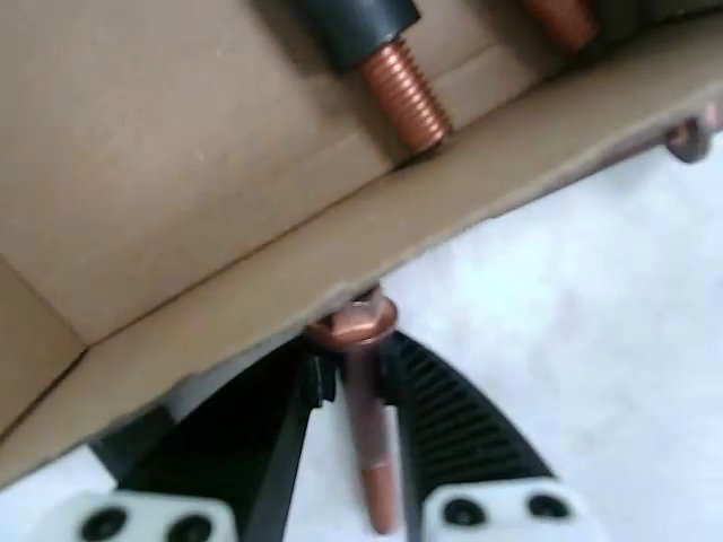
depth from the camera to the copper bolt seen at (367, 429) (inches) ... 4.9
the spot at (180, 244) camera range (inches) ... 4.7
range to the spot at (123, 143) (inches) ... 4.4
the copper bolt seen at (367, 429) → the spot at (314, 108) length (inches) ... 3.0
